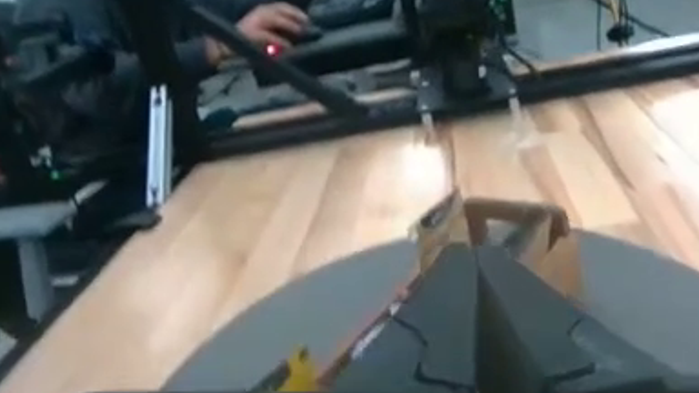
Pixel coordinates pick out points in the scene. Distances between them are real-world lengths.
### How far from the point at (x=95, y=384) is the point at (x=341, y=64)?
0.740 m

### depth from camera for the point at (x=273, y=155)
0.756 m

### What distance is the point at (x=308, y=262) from the camera at?
0.488 m

### What's the distance between the point at (x=273, y=155) and the point at (x=532, y=170)?
0.343 m

### Of the point at (x=95, y=384) and the point at (x=532, y=170), which has the smaller depth?
The point at (x=95, y=384)

### Are the camera and the point at (x=66, y=113) separated by more than 0.4 m? Return a boolean.
True

